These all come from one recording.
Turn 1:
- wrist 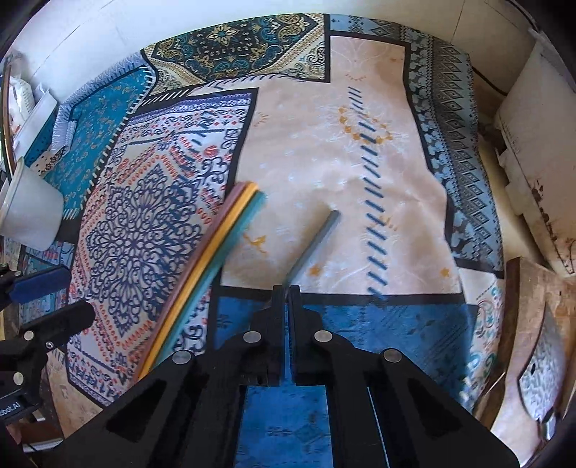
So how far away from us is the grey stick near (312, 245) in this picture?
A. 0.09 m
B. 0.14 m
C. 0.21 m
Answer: B. 0.14 m
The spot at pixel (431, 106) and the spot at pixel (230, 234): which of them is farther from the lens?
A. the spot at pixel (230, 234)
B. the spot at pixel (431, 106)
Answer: B. the spot at pixel (431, 106)
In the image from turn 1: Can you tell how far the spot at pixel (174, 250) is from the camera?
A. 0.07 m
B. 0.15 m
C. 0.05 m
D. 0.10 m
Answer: B. 0.15 m
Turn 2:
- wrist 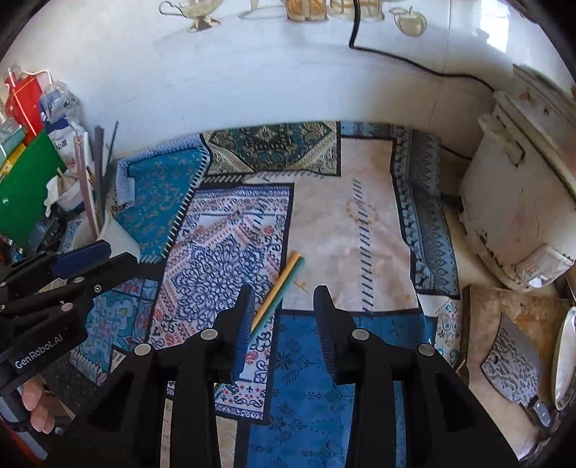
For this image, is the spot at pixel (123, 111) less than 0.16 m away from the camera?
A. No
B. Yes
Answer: A. No
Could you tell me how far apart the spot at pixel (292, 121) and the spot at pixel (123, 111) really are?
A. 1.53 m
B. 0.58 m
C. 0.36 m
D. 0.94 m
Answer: C. 0.36 m
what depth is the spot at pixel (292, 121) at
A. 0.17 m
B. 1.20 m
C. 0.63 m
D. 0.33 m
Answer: D. 0.33 m
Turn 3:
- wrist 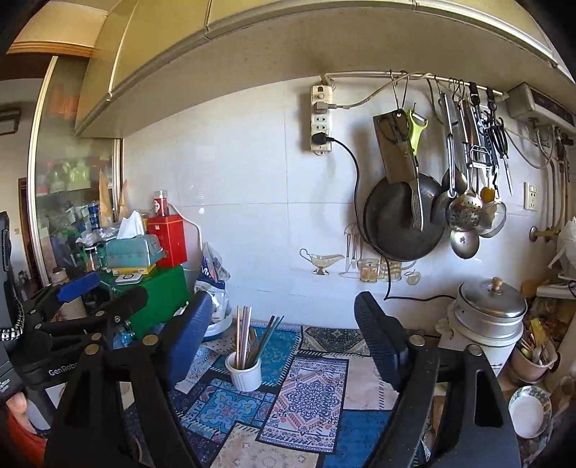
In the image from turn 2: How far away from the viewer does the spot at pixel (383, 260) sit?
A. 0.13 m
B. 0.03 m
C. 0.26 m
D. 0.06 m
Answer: C. 0.26 m
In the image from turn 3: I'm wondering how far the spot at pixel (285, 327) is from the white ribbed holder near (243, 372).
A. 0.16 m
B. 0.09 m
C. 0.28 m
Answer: C. 0.28 m
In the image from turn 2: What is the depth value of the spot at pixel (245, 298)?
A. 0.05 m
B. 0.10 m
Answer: B. 0.10 m
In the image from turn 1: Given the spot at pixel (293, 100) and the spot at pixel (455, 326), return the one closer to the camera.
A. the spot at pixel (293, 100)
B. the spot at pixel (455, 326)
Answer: B. the spot at pixel (455, 326)
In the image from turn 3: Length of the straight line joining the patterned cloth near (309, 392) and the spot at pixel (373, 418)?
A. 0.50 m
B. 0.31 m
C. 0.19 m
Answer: C. 0.19 m
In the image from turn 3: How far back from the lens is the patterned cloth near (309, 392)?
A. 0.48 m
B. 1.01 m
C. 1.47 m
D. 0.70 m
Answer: A. 0.48 m
